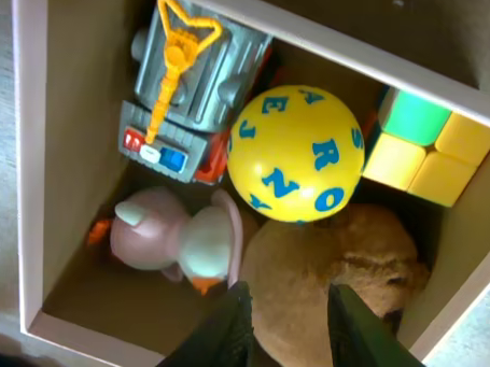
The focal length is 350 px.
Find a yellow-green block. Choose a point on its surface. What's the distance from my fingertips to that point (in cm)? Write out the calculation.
Where the fingertips would meet: pixel (292, 300), depth ≈ 9.5 cm
Yellow-green block: pixel (445, 173), depth ≈ 16.5 cm
Forward = object depth − fingertip depth = 16.5 − 9.5 = 7.0 cm
Right of the fingertips ≈ 7.2 cm
Down from the fingertips ≈ -3.4 cm
Straight-line distance = √(forward² + right² + down²) = √(7.0² + 7.2² + (-3.4)²) = 10.6 cm
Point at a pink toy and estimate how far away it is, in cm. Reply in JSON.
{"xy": [165, 241], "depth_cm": 20.8}
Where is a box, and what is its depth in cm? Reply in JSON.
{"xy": [103, 309], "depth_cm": 19.6}
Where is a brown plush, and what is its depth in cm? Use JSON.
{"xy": [354, 252], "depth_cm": 16.3}
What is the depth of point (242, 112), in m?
0.158
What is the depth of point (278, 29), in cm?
10.1
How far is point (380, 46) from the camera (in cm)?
19.5
